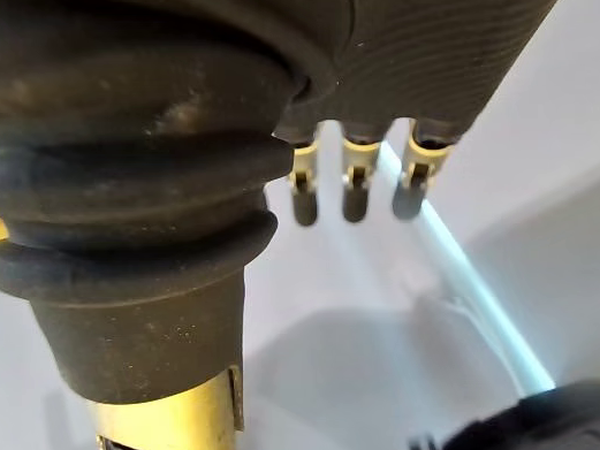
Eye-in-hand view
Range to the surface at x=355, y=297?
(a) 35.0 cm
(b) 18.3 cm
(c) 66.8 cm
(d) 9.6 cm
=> c
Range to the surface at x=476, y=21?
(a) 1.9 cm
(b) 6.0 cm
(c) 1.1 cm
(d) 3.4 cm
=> b
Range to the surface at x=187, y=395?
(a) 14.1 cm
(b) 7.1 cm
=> b
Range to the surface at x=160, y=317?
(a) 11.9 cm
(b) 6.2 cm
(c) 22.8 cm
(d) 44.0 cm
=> b
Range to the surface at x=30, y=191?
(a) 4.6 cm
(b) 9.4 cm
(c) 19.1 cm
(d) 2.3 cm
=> a
